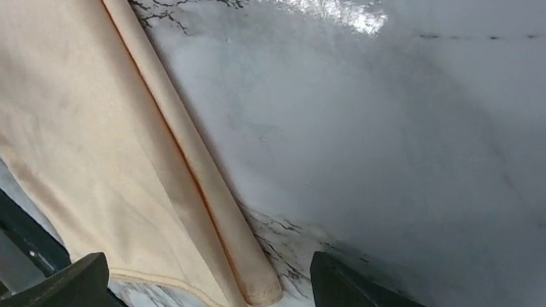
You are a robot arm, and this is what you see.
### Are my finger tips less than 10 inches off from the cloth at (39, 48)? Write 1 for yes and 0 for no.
1

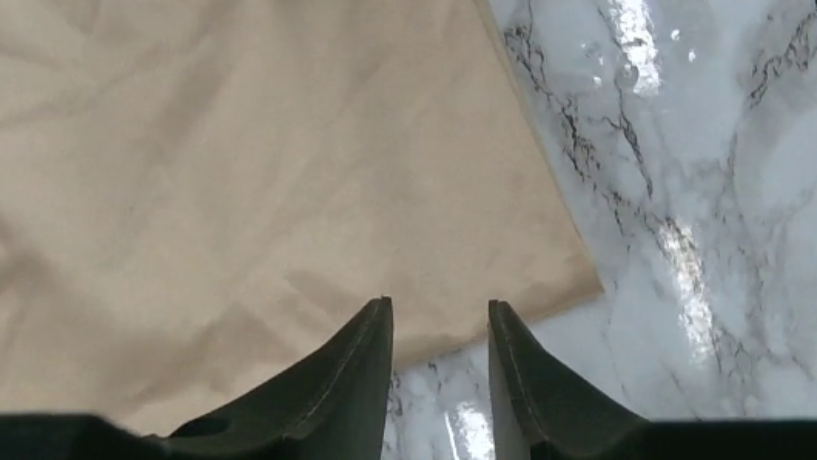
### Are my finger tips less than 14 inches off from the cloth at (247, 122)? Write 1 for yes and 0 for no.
1

